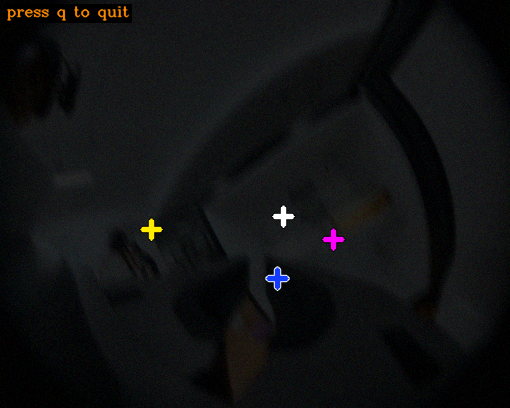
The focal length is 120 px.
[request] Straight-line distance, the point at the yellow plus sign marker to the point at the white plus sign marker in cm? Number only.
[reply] 377.2
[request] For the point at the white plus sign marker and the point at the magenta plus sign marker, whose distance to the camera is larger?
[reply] point at the white plus sign marker
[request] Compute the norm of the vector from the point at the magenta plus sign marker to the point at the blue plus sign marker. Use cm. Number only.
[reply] 20.1
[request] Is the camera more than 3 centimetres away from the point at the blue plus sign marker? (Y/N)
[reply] Y
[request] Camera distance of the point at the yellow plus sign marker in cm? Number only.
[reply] 263.5
